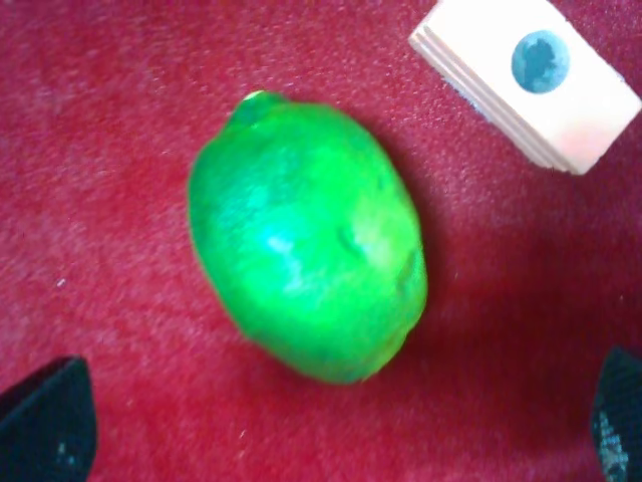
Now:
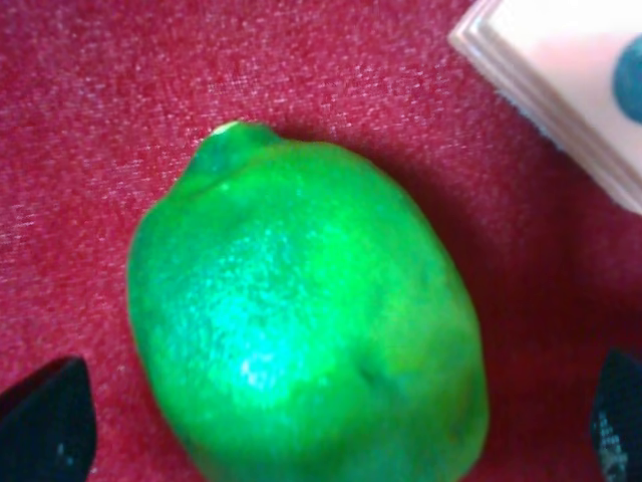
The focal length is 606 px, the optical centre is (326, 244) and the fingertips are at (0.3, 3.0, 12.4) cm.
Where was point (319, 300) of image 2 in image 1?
[315, 191]
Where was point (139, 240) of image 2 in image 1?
[196, 164]
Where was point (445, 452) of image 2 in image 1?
[394, 299]
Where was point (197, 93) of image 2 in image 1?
[230, 78]
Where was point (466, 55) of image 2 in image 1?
[421, 52]
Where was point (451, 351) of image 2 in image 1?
[398, 235]
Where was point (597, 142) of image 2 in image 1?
[506, 109]
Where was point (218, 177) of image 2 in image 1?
[250, 122]
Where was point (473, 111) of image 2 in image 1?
[427, 93]
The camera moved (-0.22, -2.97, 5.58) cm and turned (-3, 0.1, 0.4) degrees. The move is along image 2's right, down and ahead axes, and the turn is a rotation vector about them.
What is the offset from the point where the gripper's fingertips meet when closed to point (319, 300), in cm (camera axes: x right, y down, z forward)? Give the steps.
Match in image 1: (315, 191)
Lens distortion: small
Without the rotation = (315, 191) rotated by (3, -0.1, -0.4) degrees = (313, 159)
Shift in y = 159 - 300 = -141 px
Pixels from centre = 159 - 244 = -85 px
Depth = (focal length · move down - pixels from centre · move ahead) / shift = (606 · (-2.97) - (-85) · 5.58) / (-141) = (-1799.82 - (-474.3)) / (-141) = -1325.52 / (-141) = 9.4 cm
Right of the camera = (x - centre x) · depth / focal length = (319 - 326) · 9.4 / 606 = -0.1 cm
Down from the camera = (y - centre y) · depth / focal length = (300 - 244) · 9.4 / 606 = 0.9 cm
Offset = (right, down, depth) - fingertips = (-0.1, 0.9, 9.4) - (0.3, 3.0, 12.4) = (-0.4, -2.1, -3.0) cm
Between the fingers? no
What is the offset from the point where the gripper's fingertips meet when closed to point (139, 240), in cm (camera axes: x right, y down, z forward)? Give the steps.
Match in image 1: (196, 164)
Lens distortion: small
Without the rotation = (196, 164) rotated by (3, -0.1, -0.4) degrees = (193, 132)
Shift in y = 132 - 240 = -108 px
Pixels from centre = 132 - 244 = -112 px
Depth = (focal length · move down - pixels from centre · move ahead) / shift = (606 · (-2.97) - (-112) · 5.58) / (-108) = (-1799.82 - (-624.96)) / (-108) = -1174.86 / (-108) = 10.9 cm
Right of the camera = (x - centre x) · depth / focal length = (139 - 326) · 10.9 / 606 = -3.4 cm
Down from the camera = (y - centre y) · depth / focal length = (240 - 244) · 10.9 / 606 = -0.1 cm
Offset = (right, down, depth) - fingertips = (-3.4, -0.1, 10.9) - (0.3, 3.0, 12.4) = (-3.7, -3.1, -1.5) cm
Between the fingers? no
